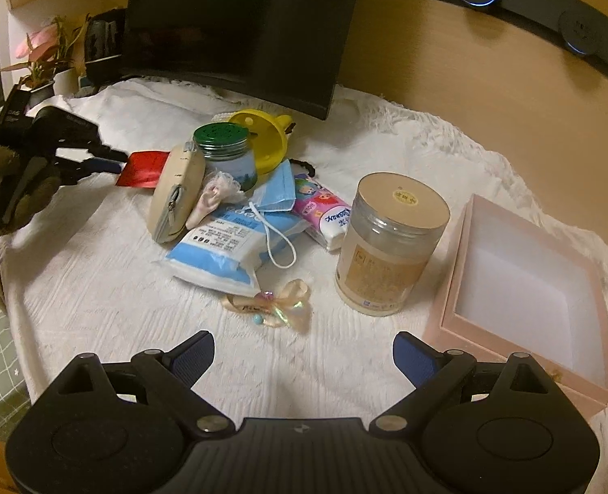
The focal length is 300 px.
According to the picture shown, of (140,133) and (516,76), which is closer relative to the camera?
(516,76)

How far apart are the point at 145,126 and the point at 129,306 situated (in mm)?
344

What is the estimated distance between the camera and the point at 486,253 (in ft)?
1.097

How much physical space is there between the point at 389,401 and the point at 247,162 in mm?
281

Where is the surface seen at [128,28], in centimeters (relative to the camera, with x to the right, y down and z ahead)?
(-48.5, -61.8, 58.0)

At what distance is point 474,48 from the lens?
1.009ft

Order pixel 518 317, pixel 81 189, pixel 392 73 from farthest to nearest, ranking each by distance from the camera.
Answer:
pixel 392 73 → pixel 81 189 → pixel 518 317

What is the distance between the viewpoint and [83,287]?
0.239 m

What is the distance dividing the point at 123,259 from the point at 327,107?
301 millimetres

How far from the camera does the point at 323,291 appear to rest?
10.77 inches

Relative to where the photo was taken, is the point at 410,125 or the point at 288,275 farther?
the point at 410,125

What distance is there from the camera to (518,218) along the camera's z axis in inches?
11.46

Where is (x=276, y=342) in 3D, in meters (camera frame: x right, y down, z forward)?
(-0.021, 0.074, 0.228)

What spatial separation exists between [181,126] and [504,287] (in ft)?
1.641

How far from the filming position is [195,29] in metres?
0.444

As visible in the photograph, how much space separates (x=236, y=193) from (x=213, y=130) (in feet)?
0.352

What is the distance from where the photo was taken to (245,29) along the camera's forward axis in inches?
15.05

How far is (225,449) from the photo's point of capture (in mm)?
46

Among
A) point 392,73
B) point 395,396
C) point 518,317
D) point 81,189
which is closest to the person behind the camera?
point 395,396

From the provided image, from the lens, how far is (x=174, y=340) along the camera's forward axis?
0.714ft

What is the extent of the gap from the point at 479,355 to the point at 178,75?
0.687m

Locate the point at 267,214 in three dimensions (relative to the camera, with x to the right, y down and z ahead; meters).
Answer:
(-0.034, -0.030, 0.279)

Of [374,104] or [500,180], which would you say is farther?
[374,104]
